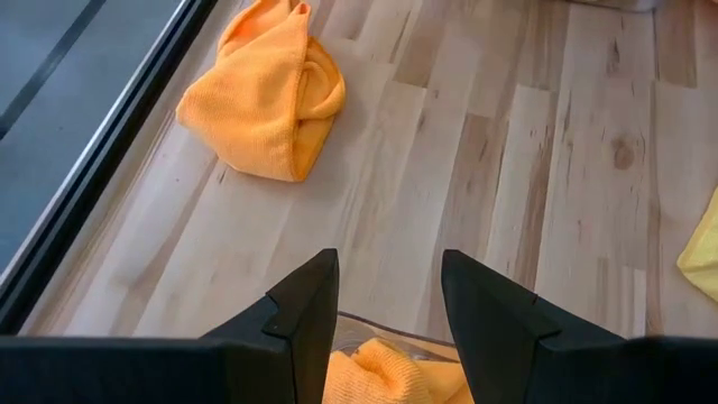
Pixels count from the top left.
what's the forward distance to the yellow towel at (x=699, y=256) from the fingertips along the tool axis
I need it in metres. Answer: 0.171
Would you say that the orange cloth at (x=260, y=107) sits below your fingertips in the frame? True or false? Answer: False
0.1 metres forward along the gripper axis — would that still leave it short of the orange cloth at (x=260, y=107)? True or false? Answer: True
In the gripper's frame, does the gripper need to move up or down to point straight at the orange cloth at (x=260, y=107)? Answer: up
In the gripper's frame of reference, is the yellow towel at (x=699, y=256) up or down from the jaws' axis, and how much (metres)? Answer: 0.086 down
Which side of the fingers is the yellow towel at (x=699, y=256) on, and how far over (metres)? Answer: 0.270 right
